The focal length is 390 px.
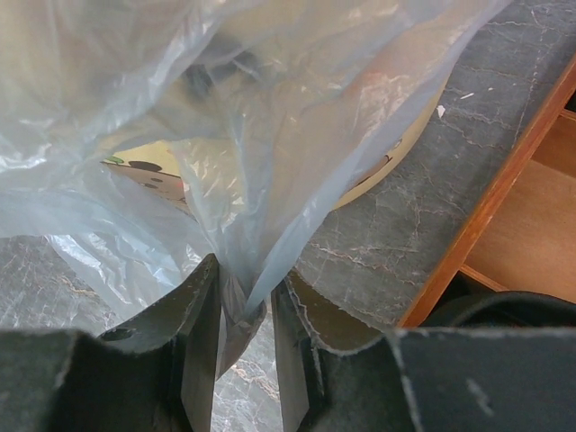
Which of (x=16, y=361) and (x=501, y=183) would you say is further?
(x=501, y=183)

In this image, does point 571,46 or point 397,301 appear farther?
point 571,46

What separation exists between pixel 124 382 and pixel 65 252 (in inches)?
9.89

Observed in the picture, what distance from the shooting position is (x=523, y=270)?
0.693 feet

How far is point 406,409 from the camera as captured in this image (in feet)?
0.10

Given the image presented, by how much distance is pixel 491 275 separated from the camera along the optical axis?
213 mm

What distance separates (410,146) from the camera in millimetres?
242

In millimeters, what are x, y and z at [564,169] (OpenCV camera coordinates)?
(143, -24, 216)

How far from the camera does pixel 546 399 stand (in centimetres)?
3.2

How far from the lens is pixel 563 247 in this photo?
0.690 ft

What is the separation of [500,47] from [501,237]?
0.396ft

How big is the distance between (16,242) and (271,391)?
0.745ft

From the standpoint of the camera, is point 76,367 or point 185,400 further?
point 185,400

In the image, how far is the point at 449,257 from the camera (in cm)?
17.7

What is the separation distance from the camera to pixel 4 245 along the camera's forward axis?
0.940ft

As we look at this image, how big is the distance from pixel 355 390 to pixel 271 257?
79mm

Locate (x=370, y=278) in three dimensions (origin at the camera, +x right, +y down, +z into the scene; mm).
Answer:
(46, 36, 226)

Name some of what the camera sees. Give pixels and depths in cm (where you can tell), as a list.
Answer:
- counter (409,207): 23.4 cm
- trash bag (49,135)
- trash bin (149,175)
